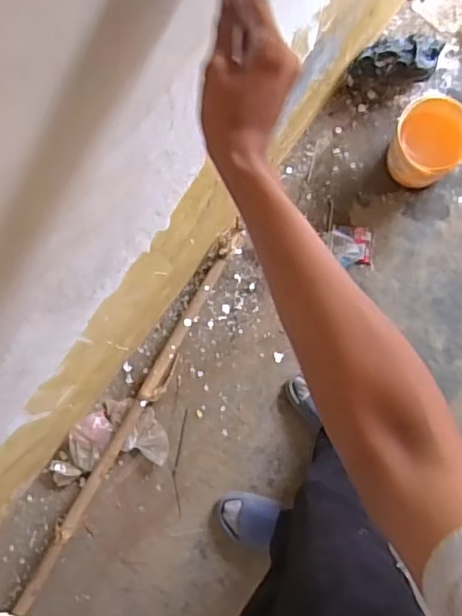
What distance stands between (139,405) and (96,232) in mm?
743

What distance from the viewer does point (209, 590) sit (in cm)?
138.7

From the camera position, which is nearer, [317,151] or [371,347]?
[371,347]

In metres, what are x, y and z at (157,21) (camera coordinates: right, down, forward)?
(-0.068, -0.262, 0.557)

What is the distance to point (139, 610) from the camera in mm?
1397

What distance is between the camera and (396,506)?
34.7 centimetres

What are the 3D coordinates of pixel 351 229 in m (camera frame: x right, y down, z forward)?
(0.288, -0.184, 1.423)

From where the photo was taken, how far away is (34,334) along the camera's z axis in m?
0.784

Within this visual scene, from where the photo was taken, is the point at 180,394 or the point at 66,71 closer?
the point at 66,71

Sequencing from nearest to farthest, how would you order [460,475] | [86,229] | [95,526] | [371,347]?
1. [460,475]
2. [371,347]
3. [86,229]
4. [95,526]

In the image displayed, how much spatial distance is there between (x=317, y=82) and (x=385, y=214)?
37.0 cm

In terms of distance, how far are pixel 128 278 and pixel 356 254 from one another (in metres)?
0.627

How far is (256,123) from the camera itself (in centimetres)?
46.6

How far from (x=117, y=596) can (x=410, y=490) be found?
1.283 m

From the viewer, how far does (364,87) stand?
1435mm

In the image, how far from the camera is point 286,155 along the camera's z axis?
1.454 metres

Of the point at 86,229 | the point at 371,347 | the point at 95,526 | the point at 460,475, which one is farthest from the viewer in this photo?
the point at 95,526

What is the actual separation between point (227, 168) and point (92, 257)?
0.362 meters

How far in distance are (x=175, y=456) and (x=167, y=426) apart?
0.077 meters

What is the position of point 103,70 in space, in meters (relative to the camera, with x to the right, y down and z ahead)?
(-0.114, -0.211, 0.534)

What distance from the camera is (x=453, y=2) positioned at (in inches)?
55.80

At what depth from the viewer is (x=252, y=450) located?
139.6 cm

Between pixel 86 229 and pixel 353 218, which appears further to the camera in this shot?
pixel 353 218
